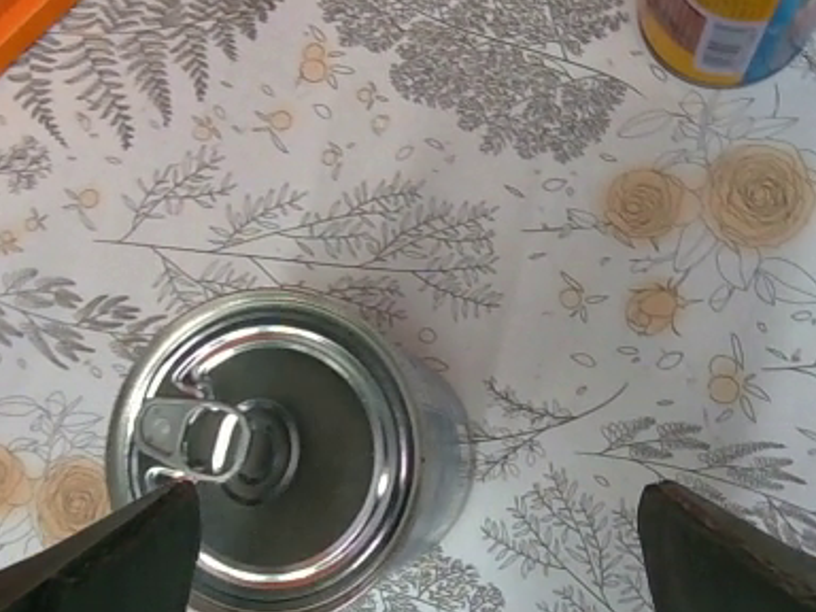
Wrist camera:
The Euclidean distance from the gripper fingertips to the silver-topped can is 7 centimetres.
